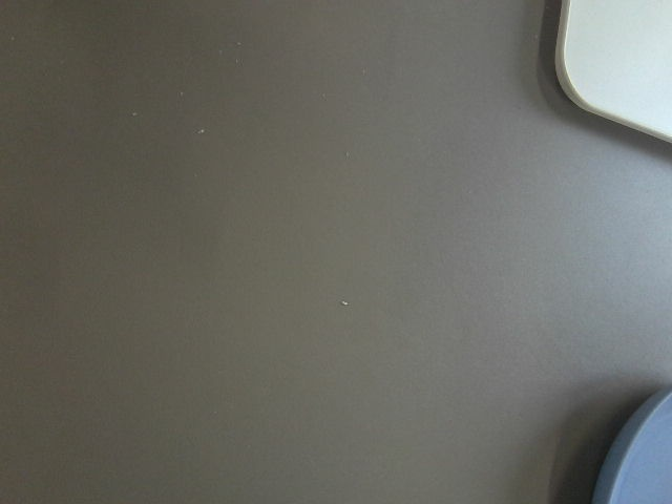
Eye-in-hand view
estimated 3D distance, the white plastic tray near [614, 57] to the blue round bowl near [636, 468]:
29.5 cm.
